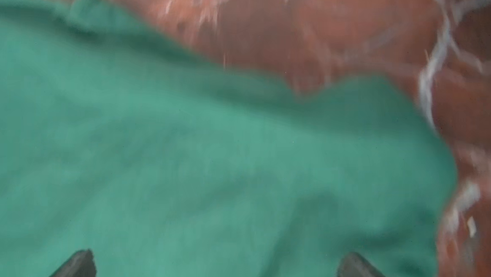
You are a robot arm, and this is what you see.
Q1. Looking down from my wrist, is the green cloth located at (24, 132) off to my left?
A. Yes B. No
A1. A.

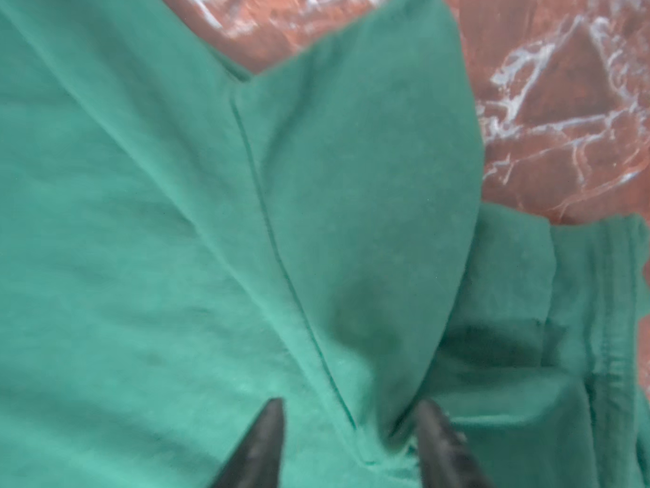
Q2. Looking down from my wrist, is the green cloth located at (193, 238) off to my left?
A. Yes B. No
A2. A.

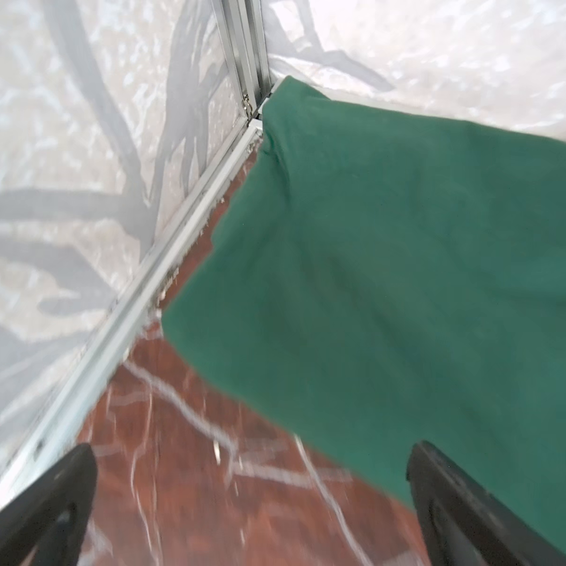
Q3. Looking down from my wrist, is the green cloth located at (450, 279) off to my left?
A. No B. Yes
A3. A.

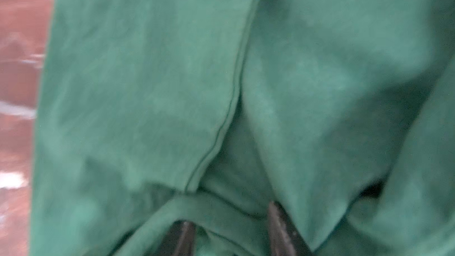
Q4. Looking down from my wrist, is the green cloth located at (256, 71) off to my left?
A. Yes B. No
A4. B.

